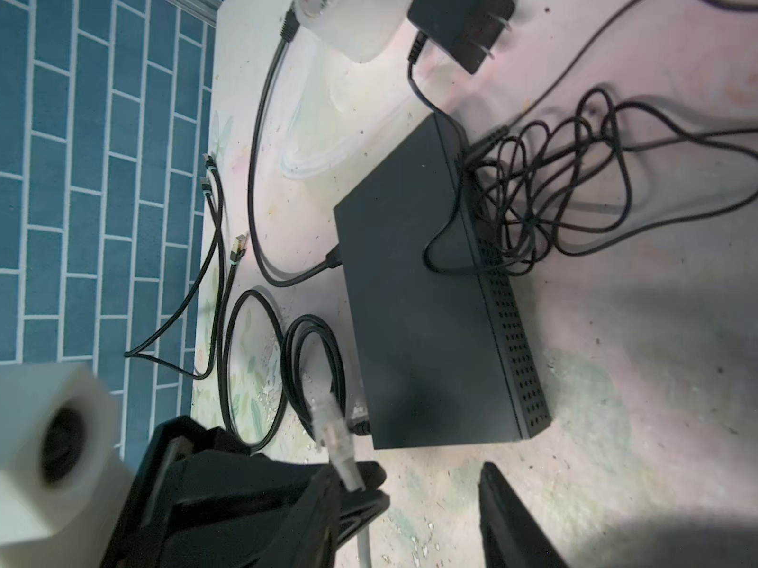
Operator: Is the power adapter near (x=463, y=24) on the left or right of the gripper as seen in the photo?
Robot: Right.
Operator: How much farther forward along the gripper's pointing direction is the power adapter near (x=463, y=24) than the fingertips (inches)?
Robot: Roughly 5.6 inches.
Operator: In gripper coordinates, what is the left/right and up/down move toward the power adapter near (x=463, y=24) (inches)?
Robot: 1.3 inches right, 5.1 inches up.
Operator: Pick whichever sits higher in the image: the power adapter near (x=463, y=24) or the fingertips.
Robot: The power adapter near (x=463, y=24).
